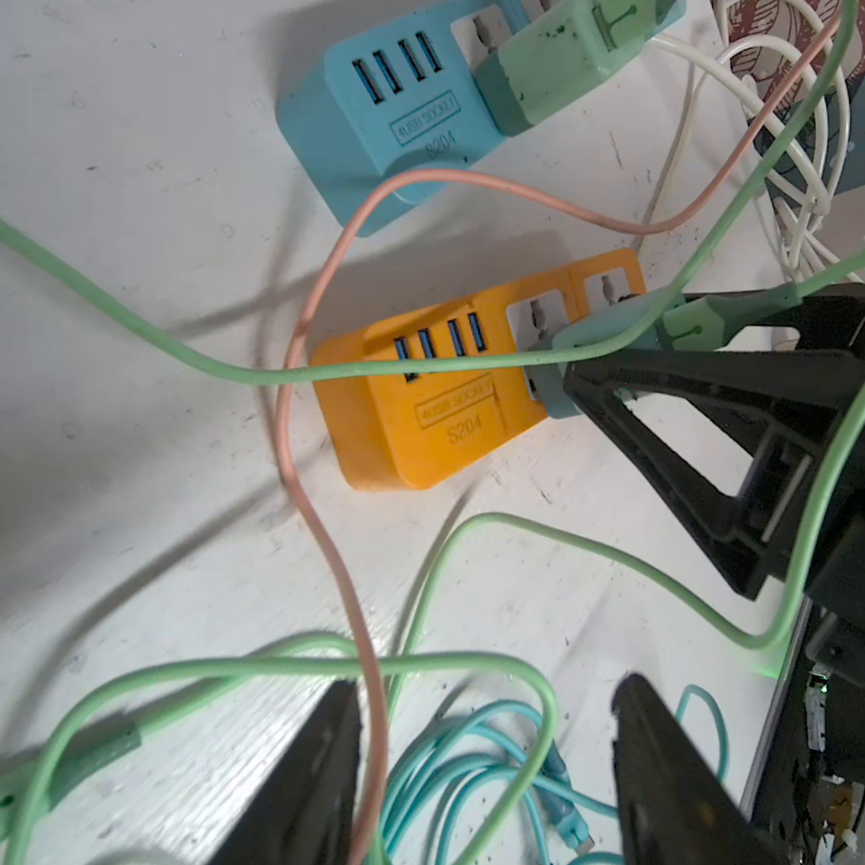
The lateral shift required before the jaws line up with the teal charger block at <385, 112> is 3.1 centimetres left.
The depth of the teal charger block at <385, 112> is 17.5 centimetres.
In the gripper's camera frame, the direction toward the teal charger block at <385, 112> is up.
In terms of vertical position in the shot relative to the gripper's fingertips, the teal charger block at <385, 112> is further up.
